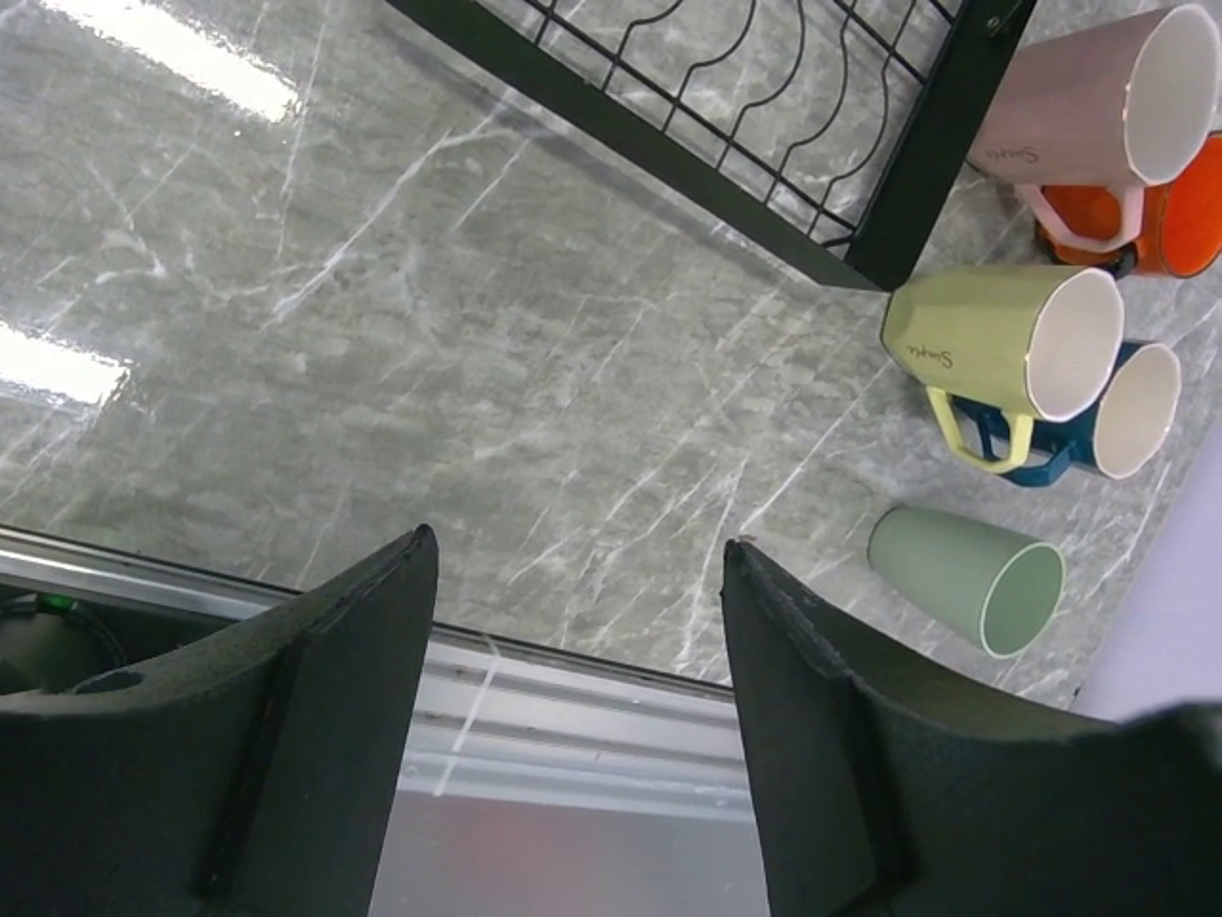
Using pixel coordinates with the origin at the top-left corner, does the orange cup seen at 1177,243 have a larger x value than the green cup seen at 986,581?

yes

If the two vertical halves of the frame changed places, would the yellow cup seen at 1016,339 be found to the left of the centre line?

yes

To push the orange cup seen at 1177,243 off the farther of the photo's left and right edges, which side of it do I poke, right or left?

right

A person stands in front of the camera, facing it. Which of their hands, right or left, is nearer to the yellow cup seen at 1016,339?

left

Reading the image from its top edge downward, does the orange cup seen at 1177,243 come before the green cup seen at 986,581?

yes

